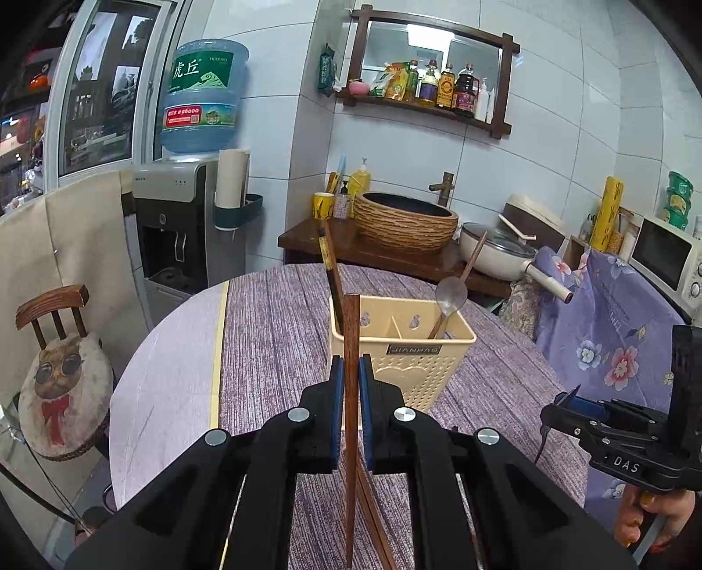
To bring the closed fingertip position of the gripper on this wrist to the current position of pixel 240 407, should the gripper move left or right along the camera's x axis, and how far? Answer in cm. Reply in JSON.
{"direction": "left", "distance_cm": 14.2}

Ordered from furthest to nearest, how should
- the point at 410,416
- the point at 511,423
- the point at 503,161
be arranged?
the point at 503,161
the point at 511,423
the point at 410,416

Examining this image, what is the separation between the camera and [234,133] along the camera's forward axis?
74.2 cm

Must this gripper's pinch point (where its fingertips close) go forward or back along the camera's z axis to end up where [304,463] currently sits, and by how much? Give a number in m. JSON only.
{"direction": "back", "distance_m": 0.069}

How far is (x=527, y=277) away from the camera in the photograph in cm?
76.3

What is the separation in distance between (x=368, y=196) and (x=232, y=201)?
53.8 centimetres

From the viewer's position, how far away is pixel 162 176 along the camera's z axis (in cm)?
57.9

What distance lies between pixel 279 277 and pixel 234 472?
57.3 centimetres

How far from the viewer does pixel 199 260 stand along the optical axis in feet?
2.36

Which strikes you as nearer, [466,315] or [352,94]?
[466,315]

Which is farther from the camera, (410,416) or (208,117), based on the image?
(208,117)

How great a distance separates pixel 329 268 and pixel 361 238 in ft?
2.31

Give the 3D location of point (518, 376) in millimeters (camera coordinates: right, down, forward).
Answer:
(314, 154, 420)

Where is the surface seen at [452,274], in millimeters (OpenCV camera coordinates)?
(313, -62, 796)

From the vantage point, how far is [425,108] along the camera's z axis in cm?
86.6

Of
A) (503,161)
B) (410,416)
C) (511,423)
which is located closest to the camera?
(410,416)

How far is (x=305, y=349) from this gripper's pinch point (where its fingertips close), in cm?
30.0

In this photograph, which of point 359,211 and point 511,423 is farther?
point 359,211

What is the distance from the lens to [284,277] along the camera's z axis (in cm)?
60.9

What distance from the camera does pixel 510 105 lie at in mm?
832

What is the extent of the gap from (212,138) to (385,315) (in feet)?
2.49

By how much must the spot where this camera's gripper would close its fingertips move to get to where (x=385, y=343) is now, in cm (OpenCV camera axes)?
(2.9, 0.7, 9.8)

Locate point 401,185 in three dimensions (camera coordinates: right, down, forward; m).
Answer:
(0.224, -0.490, 1.129)

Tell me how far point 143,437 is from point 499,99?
147.7 cm

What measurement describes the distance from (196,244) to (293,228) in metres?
0.36

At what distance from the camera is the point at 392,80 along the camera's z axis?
2.756ft

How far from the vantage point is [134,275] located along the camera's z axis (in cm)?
74.5
